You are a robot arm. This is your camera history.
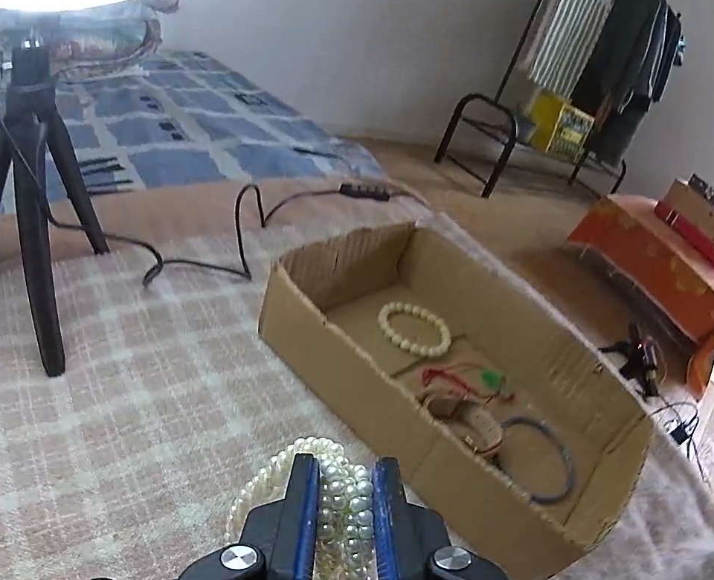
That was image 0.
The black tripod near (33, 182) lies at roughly 0.21 meters from the camera.
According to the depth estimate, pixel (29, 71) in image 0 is 0.19 meters from the camera.
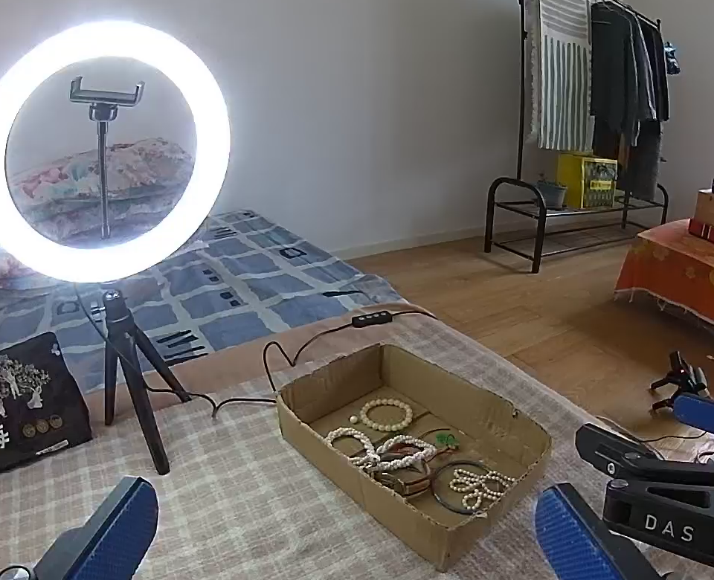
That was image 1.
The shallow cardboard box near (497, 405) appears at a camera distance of 0.46 meters.
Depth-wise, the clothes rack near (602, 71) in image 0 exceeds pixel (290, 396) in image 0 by 1.52 meters.
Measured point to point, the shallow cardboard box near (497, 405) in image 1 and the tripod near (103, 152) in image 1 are 0.47 meters apart.
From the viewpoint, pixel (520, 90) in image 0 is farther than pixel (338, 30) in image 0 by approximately 0.42 meters.
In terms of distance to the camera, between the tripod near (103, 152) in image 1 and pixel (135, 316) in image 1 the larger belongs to pixel (135, 316) in image 1.
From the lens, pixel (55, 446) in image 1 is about 0.45 meters away.
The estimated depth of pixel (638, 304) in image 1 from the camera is 1.61 meters.
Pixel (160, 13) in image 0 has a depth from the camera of 0.80 meters.
